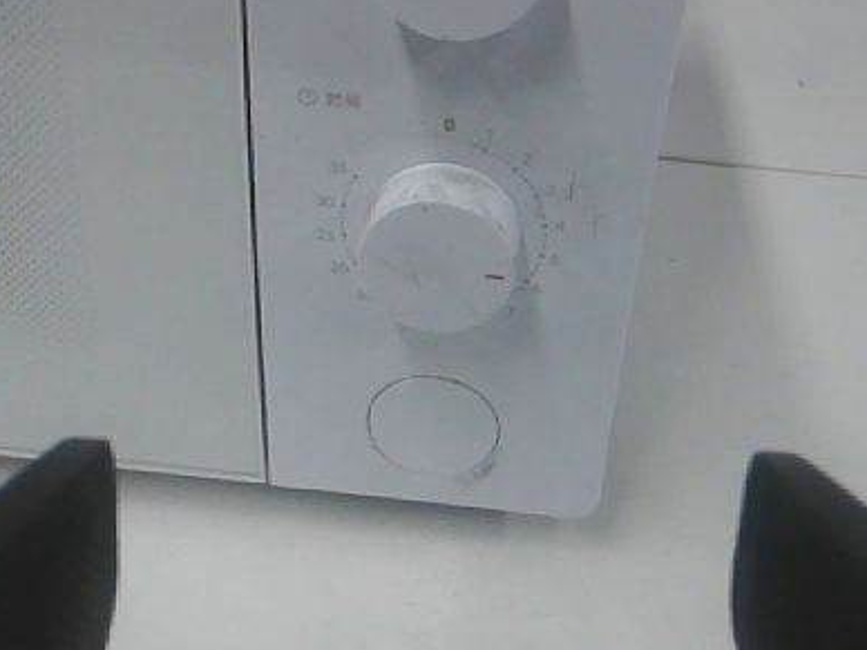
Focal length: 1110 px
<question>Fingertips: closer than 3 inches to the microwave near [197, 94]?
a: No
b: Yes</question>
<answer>a</answer>
